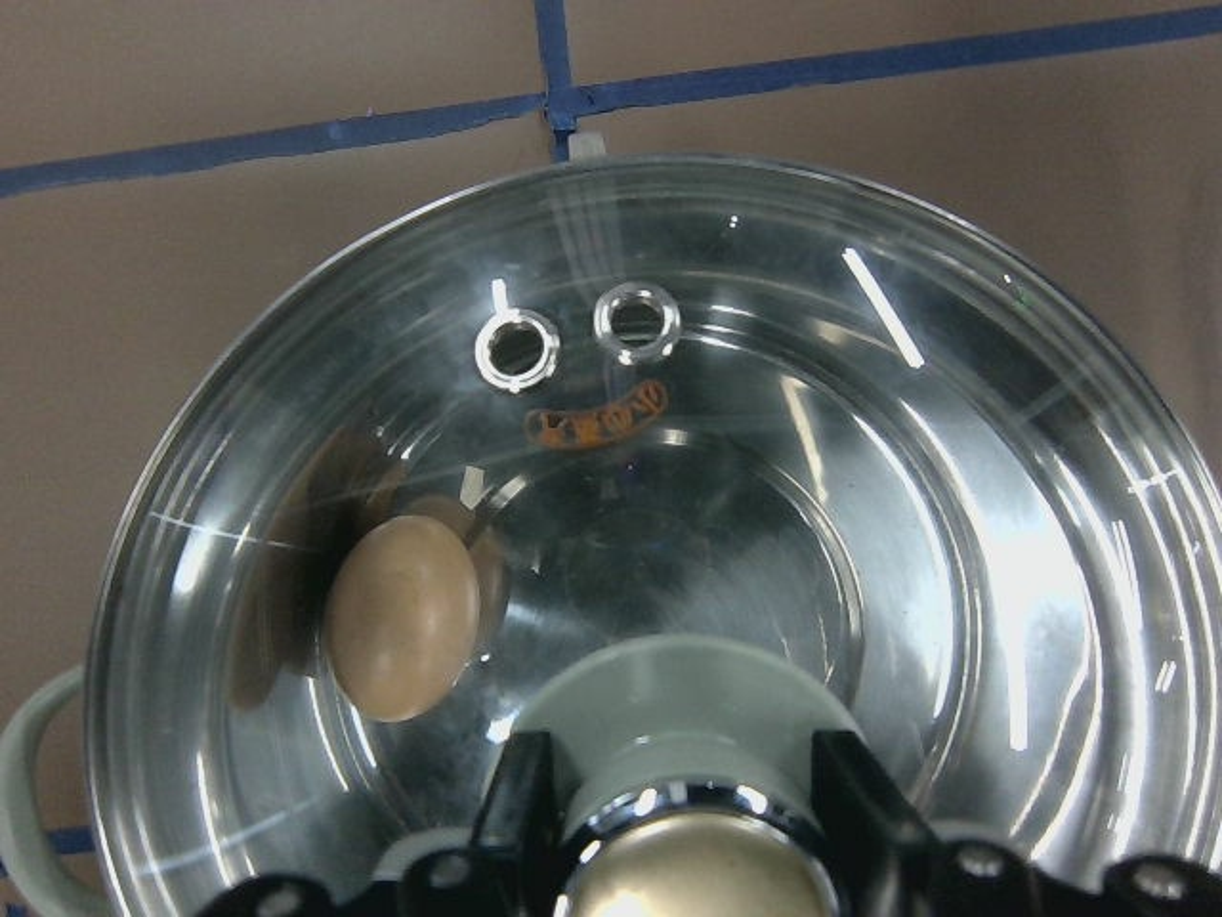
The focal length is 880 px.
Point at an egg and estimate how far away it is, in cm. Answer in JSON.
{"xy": [401, 621], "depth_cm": 23.8}
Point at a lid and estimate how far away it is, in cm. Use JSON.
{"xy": [684, 459], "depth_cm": 26.6}
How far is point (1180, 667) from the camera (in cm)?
19.3
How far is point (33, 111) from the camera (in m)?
0.301
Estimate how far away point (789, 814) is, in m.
0.128
